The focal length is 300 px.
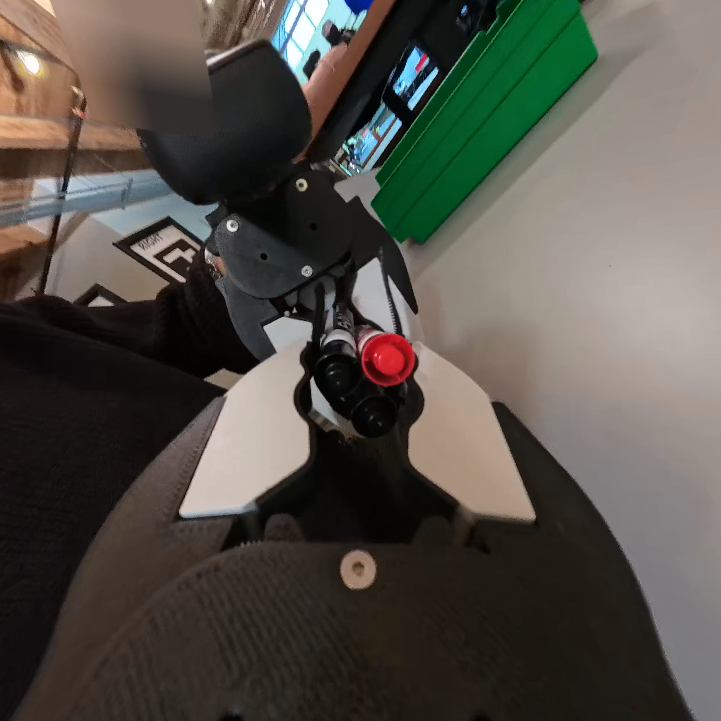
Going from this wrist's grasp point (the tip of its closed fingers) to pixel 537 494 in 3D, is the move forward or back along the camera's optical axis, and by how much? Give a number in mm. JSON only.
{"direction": "back", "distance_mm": 78}

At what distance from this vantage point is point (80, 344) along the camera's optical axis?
27.6 cm

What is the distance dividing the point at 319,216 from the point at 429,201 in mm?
329

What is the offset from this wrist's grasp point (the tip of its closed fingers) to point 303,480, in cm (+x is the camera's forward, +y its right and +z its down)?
(-7.5, -1.3, 3.5)

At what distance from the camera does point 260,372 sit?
105 mm

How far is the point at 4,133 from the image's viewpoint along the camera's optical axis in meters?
2.493

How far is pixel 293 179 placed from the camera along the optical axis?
153 millimetres

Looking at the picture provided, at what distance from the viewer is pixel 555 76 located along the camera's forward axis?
0.339 meters

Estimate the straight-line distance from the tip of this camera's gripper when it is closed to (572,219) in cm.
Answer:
20.6

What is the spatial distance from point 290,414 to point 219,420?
19mm

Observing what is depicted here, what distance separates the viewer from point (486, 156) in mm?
391

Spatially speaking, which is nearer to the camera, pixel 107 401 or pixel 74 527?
pixel 74 527

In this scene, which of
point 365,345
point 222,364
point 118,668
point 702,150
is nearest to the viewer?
point 118,668

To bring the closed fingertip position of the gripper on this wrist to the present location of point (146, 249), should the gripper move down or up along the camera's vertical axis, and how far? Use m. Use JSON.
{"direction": "up", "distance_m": 0.286}

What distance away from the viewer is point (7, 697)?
133 mm

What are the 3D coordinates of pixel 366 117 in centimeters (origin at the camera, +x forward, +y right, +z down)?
(148.0, 2.8, -118.9)

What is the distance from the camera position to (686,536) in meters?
0.101

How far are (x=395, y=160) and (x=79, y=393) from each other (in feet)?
1.927

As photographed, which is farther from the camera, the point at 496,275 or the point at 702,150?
the point at 496,275

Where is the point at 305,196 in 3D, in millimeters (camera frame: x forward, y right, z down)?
(155, -28, -84)

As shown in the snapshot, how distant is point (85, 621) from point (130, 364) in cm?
29.9

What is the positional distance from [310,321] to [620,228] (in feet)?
0.661

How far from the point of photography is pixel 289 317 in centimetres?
16.7

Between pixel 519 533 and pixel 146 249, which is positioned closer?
pixel 519 533

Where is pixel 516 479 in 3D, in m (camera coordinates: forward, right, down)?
(0.071, 0.036, 0.028)

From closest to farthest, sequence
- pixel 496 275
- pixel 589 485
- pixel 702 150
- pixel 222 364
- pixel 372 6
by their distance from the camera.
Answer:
1. pixel 589 485
2. pixel 702 150
3. pixel 496 275
4. pixel 222 364
5. pixel 372 6

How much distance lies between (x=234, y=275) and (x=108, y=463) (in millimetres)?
171
